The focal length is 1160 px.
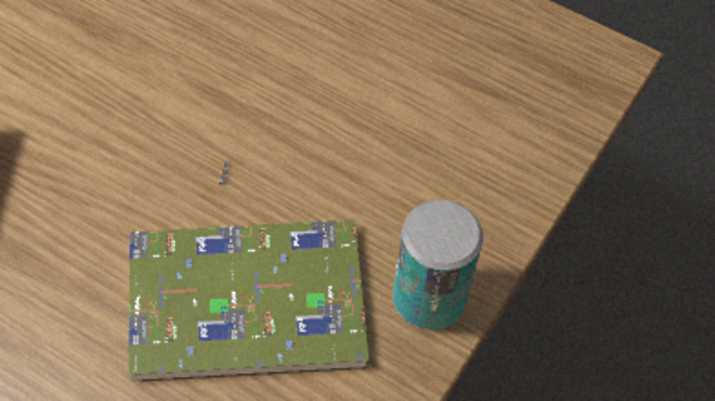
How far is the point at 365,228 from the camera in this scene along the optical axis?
108.6 cm

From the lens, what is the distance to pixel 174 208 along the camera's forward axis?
42.89 inches

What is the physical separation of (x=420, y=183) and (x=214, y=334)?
0.830 ft

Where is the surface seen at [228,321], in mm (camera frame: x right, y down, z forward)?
(-113, 107, 1012)

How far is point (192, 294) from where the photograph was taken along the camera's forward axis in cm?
102.4

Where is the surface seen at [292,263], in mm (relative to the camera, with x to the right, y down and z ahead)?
(-59, 57, 1044)

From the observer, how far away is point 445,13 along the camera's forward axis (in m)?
1.225

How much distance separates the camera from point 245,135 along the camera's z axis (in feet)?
3.726

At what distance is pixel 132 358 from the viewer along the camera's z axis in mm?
990

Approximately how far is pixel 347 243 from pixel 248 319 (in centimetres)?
11.7

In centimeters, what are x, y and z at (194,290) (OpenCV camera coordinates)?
(-14.5, 8.1, 102.6)

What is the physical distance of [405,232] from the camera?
947 mm

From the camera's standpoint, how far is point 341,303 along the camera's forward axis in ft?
3.365

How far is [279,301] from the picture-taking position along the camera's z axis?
102.4cm
